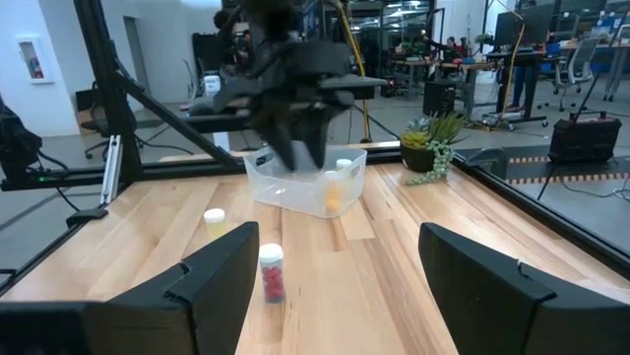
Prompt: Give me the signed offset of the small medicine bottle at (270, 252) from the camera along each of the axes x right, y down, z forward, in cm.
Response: (-4.4, 7.6, 33.8)

